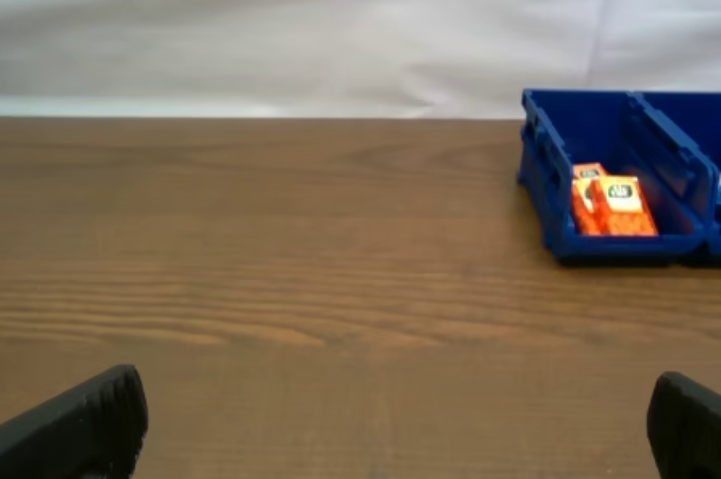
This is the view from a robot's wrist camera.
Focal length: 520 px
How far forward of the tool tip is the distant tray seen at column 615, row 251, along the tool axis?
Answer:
~24.7 centimeters
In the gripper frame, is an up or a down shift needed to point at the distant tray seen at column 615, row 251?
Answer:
down
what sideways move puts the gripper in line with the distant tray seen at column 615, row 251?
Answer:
14.2 centimeters to the right
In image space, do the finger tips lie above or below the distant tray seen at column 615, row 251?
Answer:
below
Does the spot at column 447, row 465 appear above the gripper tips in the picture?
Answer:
no
